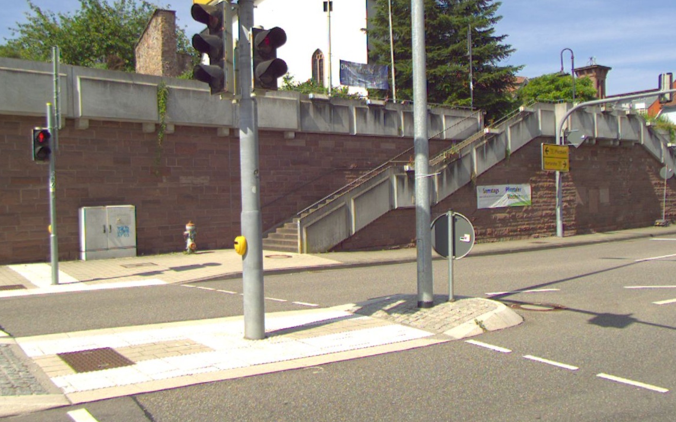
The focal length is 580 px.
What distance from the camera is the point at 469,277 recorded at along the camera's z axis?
11.3 m

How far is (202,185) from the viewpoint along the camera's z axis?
1730cm

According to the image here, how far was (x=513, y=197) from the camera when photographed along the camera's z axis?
23506 millimetres

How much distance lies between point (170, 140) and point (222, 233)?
3.27 metres

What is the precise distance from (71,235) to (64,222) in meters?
0.36

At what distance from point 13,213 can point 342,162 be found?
11.3 metres

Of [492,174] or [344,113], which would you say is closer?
[344,113]

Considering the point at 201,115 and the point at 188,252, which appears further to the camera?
the point at 201,115

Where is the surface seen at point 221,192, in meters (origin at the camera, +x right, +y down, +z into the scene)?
(-3.63, -0.56, 17.77)

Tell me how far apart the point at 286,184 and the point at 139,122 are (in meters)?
5.56

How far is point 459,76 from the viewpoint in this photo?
29795 millimetres

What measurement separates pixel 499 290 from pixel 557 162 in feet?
53.9

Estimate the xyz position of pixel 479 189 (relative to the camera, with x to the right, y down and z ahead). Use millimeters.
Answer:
(5128, -755, 22097)

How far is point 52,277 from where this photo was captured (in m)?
11.0

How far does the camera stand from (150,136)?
52.4 feet

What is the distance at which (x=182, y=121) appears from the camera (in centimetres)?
1672

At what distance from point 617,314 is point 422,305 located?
2.45 m

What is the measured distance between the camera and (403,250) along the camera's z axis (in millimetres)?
17221

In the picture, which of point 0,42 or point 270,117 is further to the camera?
point 270,117

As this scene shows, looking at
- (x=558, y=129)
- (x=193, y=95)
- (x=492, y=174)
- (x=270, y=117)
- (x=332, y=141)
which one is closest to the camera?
(x=193, y=95)

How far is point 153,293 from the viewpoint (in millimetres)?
9068

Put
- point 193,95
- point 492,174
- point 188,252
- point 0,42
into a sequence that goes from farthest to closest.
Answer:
point 492,174, point 193,95, point 188,252, point 0,42

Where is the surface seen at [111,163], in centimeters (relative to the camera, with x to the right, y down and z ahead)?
(-609, -122, 1513)
